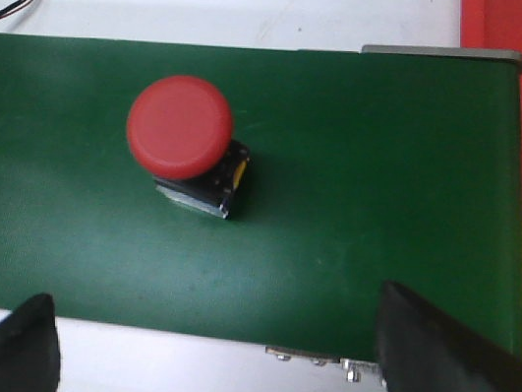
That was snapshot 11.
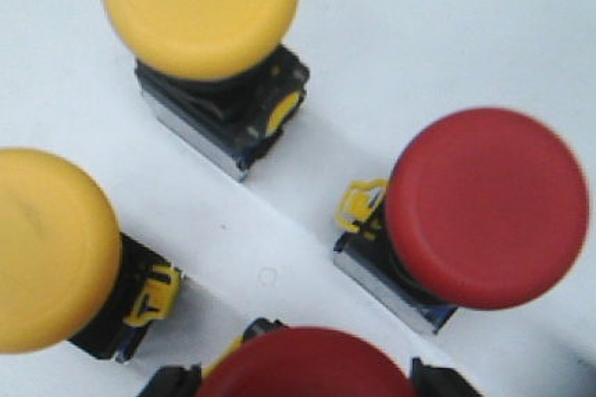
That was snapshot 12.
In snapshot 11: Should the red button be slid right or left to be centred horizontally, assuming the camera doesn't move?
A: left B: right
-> B
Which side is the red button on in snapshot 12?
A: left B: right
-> B
